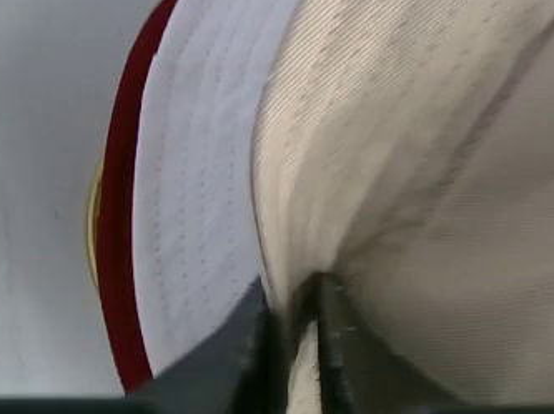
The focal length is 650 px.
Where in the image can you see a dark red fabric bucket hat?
(117,256)

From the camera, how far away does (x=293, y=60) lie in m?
0.14

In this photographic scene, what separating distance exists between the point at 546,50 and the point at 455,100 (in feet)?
0.11

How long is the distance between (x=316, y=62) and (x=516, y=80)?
6.5 centimetres

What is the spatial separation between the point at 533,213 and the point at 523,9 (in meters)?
0.06

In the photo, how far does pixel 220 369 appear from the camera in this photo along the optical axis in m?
0.09

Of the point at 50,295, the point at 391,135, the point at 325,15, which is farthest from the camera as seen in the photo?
the point at 50,295

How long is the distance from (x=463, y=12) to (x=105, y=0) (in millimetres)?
186

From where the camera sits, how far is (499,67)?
0.17m

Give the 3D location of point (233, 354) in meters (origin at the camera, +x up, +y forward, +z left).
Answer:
(-0.022, 0.097, 0.006)

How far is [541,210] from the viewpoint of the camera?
0.16 m

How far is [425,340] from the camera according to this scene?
0.15 meters

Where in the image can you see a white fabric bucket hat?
(198, 140)

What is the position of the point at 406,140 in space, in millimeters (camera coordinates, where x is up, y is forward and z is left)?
(17, 162, -33)

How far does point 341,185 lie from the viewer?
0.504 ft

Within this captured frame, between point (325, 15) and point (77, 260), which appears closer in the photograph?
point (325, 15)

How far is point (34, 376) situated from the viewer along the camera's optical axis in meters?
0.25

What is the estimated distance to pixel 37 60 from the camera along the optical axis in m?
0.27

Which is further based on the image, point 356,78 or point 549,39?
point 549,39
